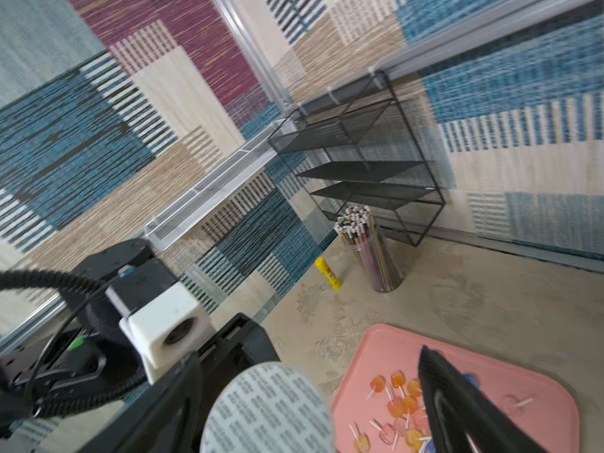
Question: Need to know how much deeper the surface at (155, 200) is than the surface at (449, 245). Report lengths in mm.
Answer: 92 mm

Question: Along the optical axis, what's the offset from the surface at (503, 400) to the surface at (486, 347) (mm)?
Answer: 57 mm

Question: Determine whether the surface at (257, 277) is located at a distance greater than 500 mm from the camera. Return a boolean.
Answer: true

Question: Of the surface at (539, 185) and the surface at (324, 363), which has the smaller depth?
Answer: the surface at (539, 185)

